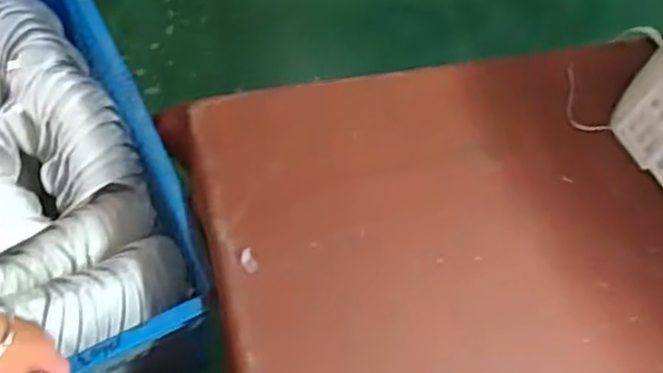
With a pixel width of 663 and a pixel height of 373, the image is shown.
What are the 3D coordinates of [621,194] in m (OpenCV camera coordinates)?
(0.346, 0.006, 0.897)

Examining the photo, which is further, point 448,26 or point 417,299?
point 448,26

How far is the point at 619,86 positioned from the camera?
95.5cm

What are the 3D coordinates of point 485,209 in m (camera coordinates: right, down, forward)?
(0.177, 0.024, 0.854)

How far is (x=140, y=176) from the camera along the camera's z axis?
99.4 cm

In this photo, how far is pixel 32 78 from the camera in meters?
0.954

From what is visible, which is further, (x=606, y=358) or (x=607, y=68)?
(x=607, y=68)

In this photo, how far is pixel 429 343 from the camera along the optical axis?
2.564 feet

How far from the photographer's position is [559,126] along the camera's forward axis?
90.5cm

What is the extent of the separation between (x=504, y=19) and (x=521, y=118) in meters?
1.121

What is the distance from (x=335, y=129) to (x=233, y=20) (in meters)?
1.032

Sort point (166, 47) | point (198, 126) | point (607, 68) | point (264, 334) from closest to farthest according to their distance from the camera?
point (264, 334), point (198, 126), point (607, 68), point (166, 47)

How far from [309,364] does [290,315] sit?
0.054 metres

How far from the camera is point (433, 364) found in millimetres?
771

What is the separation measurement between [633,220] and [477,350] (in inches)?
10.40

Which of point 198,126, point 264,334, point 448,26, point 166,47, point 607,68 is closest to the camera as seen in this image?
point 264,334

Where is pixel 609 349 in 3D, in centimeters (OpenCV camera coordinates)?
(29.1, 17.2, 80.5)

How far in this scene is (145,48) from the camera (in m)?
1.699

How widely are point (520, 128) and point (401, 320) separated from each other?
0.292 meters

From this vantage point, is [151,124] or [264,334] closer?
[264,334]

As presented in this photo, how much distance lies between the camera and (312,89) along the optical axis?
870 mm

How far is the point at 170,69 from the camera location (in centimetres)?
171.1

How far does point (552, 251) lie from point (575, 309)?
0.221 feet
